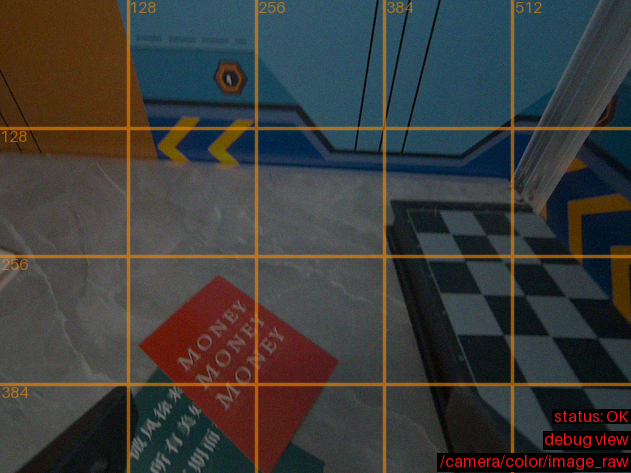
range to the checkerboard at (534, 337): 240 millimetres
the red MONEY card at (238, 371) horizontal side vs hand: Left
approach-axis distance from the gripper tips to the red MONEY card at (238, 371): 116 millimetres
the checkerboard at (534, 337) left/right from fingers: 184 millimetres to the right
